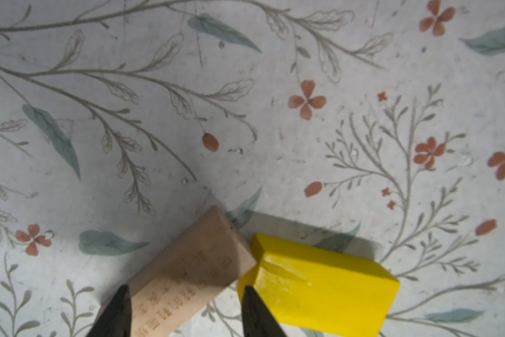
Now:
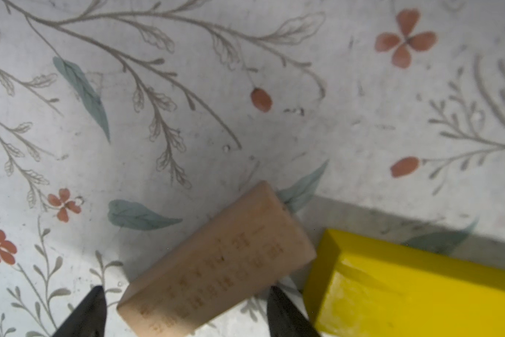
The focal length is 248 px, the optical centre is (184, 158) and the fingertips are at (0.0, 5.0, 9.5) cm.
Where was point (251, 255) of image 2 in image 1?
[208, 268]
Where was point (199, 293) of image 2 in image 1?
[167, 305]
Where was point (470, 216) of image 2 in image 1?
[356, 220]
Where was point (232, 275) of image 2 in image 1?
[193, 286]
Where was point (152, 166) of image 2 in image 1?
[120, 198]
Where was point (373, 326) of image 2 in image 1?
[285, 308]
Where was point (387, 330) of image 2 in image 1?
[295, 310]
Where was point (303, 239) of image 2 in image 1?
[246, 249]
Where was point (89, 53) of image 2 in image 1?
[60, 102]
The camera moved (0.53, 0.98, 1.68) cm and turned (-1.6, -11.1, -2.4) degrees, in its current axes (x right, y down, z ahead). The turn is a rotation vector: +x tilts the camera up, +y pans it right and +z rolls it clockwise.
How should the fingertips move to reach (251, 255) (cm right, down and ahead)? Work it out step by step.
In image 1: (208, 268)
Lens distortion: small, but non-square pixels can throw off triangulation
Depth ≈ 8.2 cm
Right of the camera ≈ 2.2 cm
Down from the camera ≈ 3.0 cm
From the fingertips = (right, down, depth) - fingertips = (2.2, 3.0, 8.2) - (0.0, 5.0, 9.5) = (2.2, -2.0, -1.3) cm
Between the fingers? no
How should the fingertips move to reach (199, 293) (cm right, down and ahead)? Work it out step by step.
In image 1: (167, 305)
Lens distortion: small
With the camera's turn undone = (167, 305) rotated by (1.6, 11.1, 2.4) degrees = (209, 296)
Parallax in x = 209 - 199 = 10 px
Pixels from centre = 209 - 184 = 25 px
Depth = (focal length · move right - pixels from centre · move ahead) / parallax = (248 · 0.53 - 25 · 1.68) / 10 = (131.44 - 42) / 10 = 89.44 / 10 = 8.9 cm
Right of the camera ≈ 0.5 cm
Down from the camera ≈ 4.5 cm
From the fingertips = (right, down, depth) - fingertips = (0.5, 4.5, 8.9) - (0.0, 5.0, 9.5) = (0.5, -0.5, -0.6) cm
Between the fingers? yes
